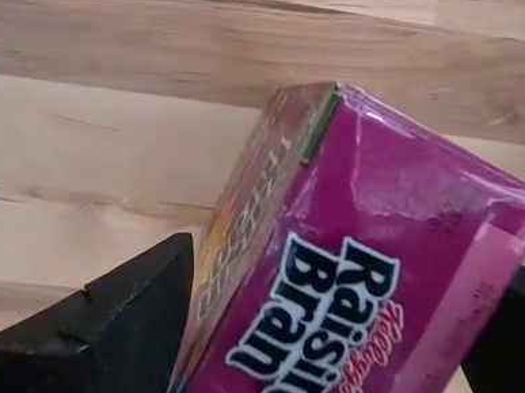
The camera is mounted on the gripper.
Prompt: Distance, please: fingertips to the Raisin Bran box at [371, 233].
Response: About 0.04 metres.

